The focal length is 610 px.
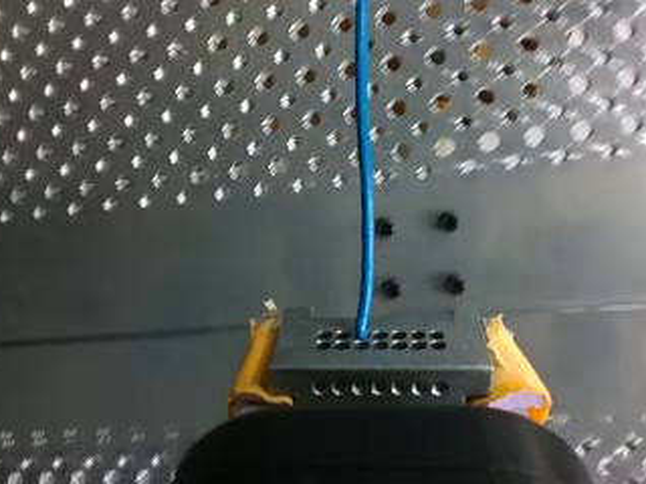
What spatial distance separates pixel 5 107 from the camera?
32.3 cm

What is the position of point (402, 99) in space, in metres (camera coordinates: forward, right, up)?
(0.276, 0.036, 0.065)

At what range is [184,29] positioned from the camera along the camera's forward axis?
0.295m

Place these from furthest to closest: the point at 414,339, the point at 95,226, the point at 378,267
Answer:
the point at 95,226 → the point at 378,267 → the point at 414,339

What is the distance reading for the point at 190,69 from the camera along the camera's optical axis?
0.976 ft

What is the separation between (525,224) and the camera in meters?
0.271

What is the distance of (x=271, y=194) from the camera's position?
0.297 m

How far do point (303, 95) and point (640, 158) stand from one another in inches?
6.01

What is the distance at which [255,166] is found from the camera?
0.973 feet

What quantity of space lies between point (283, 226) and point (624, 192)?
0.157 m

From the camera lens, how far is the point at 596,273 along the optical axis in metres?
0.267

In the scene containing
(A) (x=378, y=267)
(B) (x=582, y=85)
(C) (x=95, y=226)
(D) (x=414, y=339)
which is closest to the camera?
(D) (x=414, y=339)

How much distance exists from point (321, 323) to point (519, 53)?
0.625 ft

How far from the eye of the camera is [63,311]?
1.090ft

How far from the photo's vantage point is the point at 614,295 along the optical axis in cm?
26.6

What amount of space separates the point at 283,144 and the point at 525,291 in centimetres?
13.3

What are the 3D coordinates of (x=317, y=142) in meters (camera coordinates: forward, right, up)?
(0.288, -0.002, 0.047)

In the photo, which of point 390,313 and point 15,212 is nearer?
point 390,313

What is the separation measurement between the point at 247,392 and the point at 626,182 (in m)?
0.213

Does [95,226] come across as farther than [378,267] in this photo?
Yes

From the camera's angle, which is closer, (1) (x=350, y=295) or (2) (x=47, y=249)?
(1) (x=350, y=295)

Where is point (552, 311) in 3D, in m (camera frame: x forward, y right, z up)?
(0.273, 0.106, -0.032)
